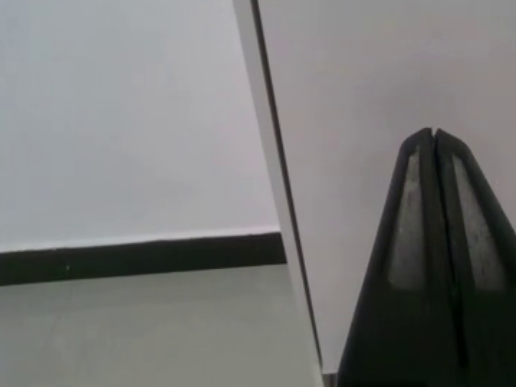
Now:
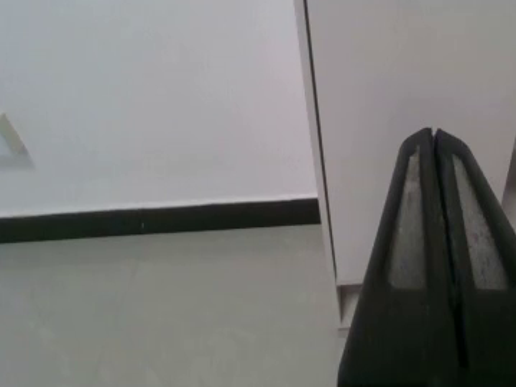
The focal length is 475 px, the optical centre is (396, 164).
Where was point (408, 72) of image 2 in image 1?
[428, 43]
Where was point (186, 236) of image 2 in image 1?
[125, 282]
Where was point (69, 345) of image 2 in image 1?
out of view
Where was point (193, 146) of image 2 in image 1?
[122, 165]
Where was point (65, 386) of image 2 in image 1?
out of view
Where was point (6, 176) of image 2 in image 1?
out of view
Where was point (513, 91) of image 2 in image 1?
out of view
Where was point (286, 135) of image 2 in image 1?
[251, 150]
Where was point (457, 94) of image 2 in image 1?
out of view
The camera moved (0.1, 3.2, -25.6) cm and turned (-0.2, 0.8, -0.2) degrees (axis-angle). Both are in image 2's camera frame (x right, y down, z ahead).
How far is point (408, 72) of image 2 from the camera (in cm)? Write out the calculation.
Match in image 1: (428, 43)
Lens distortion: small
Without the rotation = (428, 43) rotated by (0.2, -0.8, 0.2) degrees = (422, 41)
Parallax in y = 41 - 72 = -31 px
Pixels from centre = 41 - 164 = -123 px
Depth = (focal length * move down - pixels from centre * move ahead) / parallax = (475 * 3.2 - (-123) * (-25.6)) / (-31) = (1520 - 3148.8) / (-31) = -1628.8 / (-31) = 52.5 cm
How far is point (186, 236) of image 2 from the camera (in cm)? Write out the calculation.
Match in image 1: (125, 282)
Lens distortion: small
Without the rotation = (125, 282) rotated by (0.2, -0.8, 0.2) degrees = (116, 280)
Parallax in x = 116 - 186 = -70 px
Pixels from centre = 116 - 396 = -280 px
Depth = (focal length * move right - pixels from centre * move ahead) / parallax = (475 * 0.1 - (-280) * (-25.6)) / (-70) = (47.5 - 7168) / (-70) = -7120.5 / (-70) = 101.7 cm
